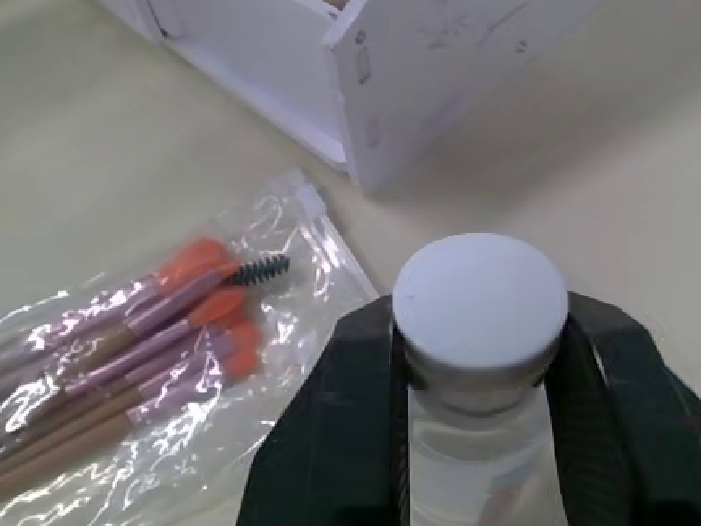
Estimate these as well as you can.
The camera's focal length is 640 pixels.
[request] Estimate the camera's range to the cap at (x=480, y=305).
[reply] 8.1 cm.
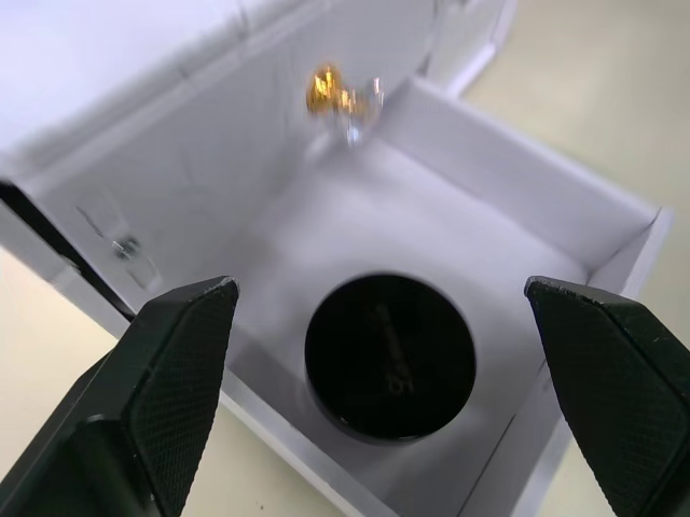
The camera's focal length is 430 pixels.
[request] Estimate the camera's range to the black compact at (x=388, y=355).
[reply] 12.0 cm.
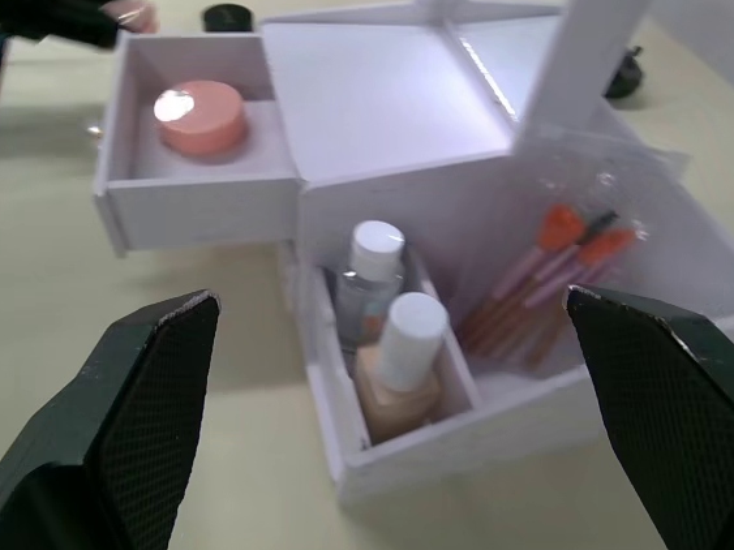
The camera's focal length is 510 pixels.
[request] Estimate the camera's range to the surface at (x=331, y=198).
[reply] 24.6 cm.
